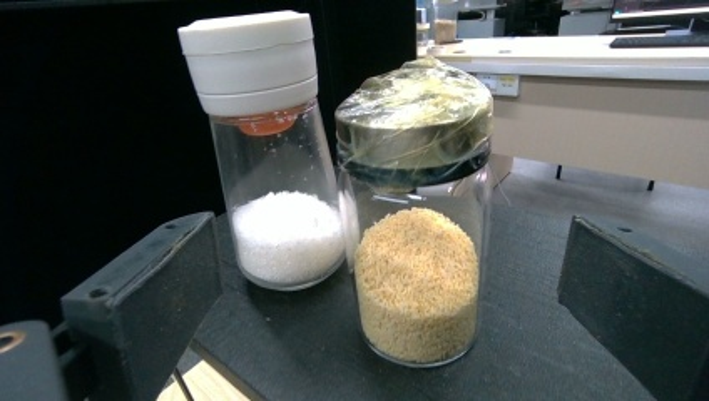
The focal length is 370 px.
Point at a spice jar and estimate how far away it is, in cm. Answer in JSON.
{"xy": [415, 117], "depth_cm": 11.0}
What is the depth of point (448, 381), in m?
0.148
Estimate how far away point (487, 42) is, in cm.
177.5
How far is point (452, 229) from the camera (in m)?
0.127
